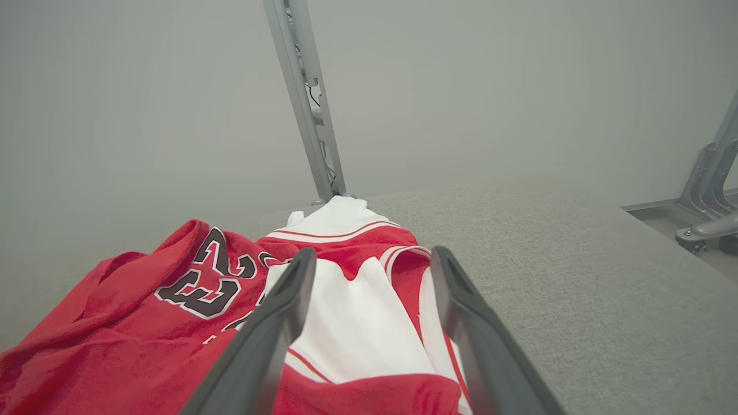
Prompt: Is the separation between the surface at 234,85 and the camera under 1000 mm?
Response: yes

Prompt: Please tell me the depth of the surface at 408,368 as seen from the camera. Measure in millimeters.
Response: Measured from the camera, the surface at 408,368 is 162 mm away.

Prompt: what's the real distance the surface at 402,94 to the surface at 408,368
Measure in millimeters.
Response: The 3D distance between the surface at 402,94 and the surface at 408,368 comes to 566 mm.

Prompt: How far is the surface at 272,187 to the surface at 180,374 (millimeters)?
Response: The estimated distance from the surface at 180,374 to the surface at 272,187 is 551 mm.

